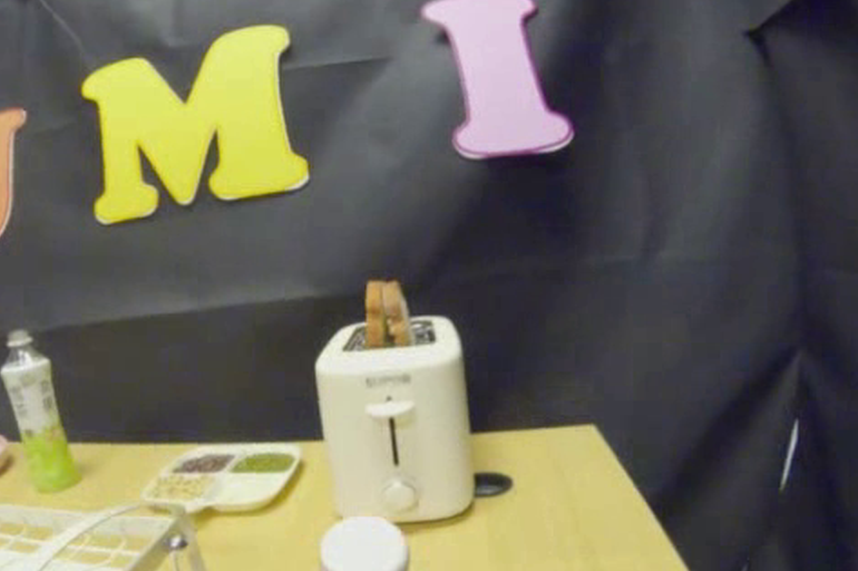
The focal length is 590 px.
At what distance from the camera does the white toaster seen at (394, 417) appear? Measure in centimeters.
Around 45.8 centimeters

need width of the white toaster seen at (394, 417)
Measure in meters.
Around 0.116 meters

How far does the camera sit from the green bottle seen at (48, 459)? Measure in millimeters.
Around 619 millimeters

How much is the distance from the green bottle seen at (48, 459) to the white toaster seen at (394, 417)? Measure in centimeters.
Around 43.7 centimeters

